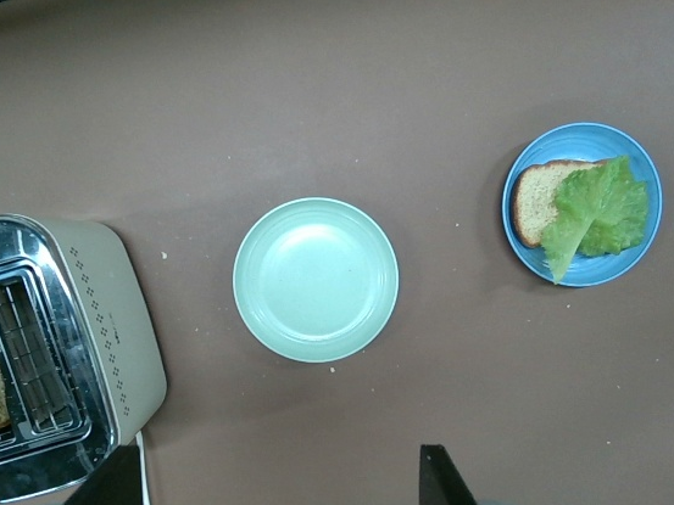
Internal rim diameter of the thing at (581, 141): 178 millimetres
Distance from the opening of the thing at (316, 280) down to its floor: 15 millimetres
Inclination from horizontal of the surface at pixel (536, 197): 4 degrees
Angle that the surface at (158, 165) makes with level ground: 0 degrees
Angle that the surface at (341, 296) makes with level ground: 2 degrees
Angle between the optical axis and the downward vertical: 4 degrees
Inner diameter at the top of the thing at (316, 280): 184 millimetres
